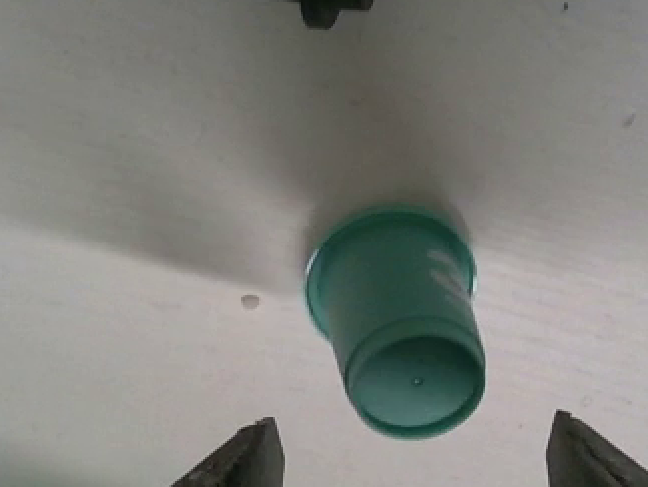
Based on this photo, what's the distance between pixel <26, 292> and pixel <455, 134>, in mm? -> Around 100mm
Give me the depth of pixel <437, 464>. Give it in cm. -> Around 20.0cm
